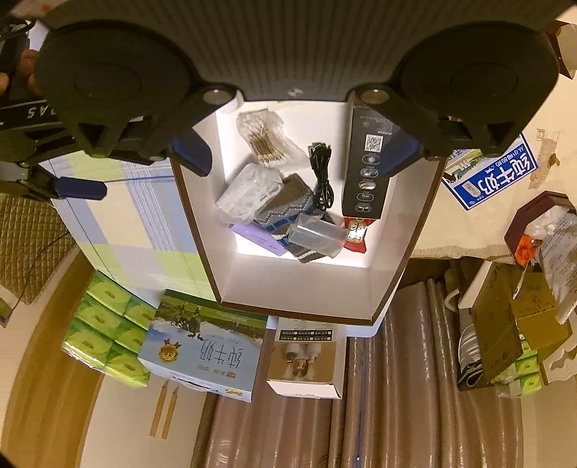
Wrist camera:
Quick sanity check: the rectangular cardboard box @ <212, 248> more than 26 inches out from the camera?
no

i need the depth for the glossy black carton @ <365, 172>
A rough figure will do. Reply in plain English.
The camera's distance to the glossy black carton @ <365, 172> comes out to 10 inches.

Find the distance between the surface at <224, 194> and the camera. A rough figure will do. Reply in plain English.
The z-distance from the camera to the surface at <224, 194> is 13 inches.

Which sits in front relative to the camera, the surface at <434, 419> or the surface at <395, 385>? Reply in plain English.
Depth-wise, of the surface at <434, 419> and the surface at <395, 385>, the nearer is the surface at <434, 419>.

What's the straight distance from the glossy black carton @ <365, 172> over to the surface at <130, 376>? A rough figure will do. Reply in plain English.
Taking depth into account, the glossy black carton @ <365, 172> and the surface at <130, 376> are 28 inches apart.

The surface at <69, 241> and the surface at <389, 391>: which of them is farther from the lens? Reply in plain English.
Depth comparison of the surface at <69, 241> and the surface at <389, 391>: the farther is the surface at <389, 391>.

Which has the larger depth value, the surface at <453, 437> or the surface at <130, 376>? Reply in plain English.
Of the surface at <453, 437> and the surface at <130, 376>, the one sitting further away is the surface at <453, 437>.

